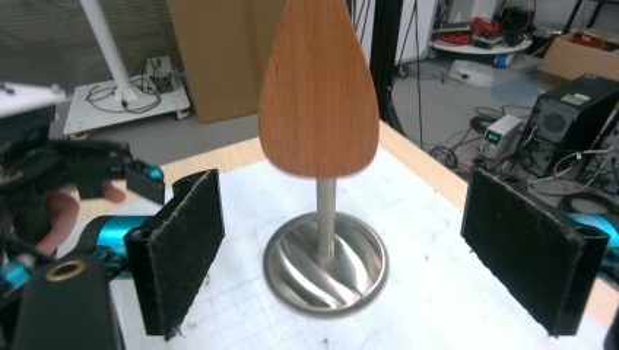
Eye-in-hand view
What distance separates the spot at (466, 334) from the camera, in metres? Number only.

0.298

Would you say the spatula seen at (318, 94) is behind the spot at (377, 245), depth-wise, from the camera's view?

No.

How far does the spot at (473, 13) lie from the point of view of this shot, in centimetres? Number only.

246.5

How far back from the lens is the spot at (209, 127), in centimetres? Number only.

181.4

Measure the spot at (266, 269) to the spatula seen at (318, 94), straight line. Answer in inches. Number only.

9.6

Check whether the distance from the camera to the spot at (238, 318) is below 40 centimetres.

Yes.

